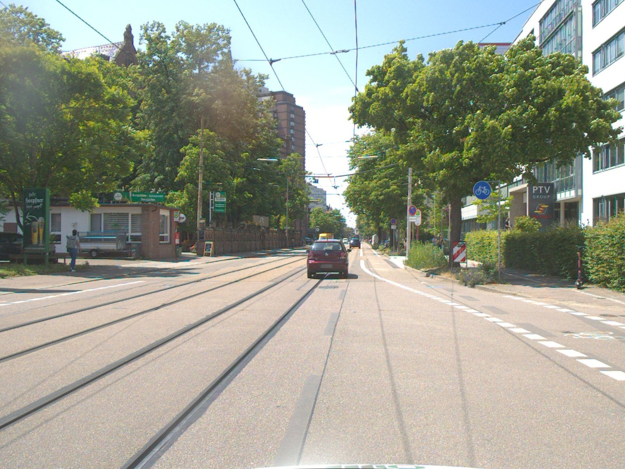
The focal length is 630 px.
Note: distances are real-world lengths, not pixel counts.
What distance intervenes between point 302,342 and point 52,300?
9919 millimetres

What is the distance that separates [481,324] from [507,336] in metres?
1.36

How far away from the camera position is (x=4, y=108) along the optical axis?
94.3 ft

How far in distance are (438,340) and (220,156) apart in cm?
4928

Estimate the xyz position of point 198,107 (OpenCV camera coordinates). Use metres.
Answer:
(-11.36, -12.09, 63.49)

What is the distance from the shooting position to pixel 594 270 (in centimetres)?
1927

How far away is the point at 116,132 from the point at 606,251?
23.9m

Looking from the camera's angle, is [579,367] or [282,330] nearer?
[579,367]

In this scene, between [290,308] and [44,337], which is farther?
[290,308]

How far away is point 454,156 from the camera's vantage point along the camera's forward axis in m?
21.4

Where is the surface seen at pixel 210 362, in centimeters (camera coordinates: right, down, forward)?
(-129, 154, 807)

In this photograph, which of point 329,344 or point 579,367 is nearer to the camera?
point 579,367

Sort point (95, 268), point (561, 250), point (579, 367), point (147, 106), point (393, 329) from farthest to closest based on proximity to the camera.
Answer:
1. point (147, 106)
2. point (95, 268)
3. point (561, 250)
4. point (393, 329)
5. point (579, 367)

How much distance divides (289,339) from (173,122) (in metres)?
55.5

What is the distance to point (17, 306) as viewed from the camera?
15.3m

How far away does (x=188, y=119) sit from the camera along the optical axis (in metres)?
61.2

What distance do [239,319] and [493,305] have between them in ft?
19.8

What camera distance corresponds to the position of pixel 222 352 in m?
8.73

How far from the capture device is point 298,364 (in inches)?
308

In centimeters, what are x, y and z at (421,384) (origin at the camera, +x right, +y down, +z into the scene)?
(114, 150, 657)

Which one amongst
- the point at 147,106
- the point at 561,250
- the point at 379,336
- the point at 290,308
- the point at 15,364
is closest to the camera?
the point at 15,364

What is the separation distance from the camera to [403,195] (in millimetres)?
60029

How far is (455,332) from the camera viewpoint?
10.2m
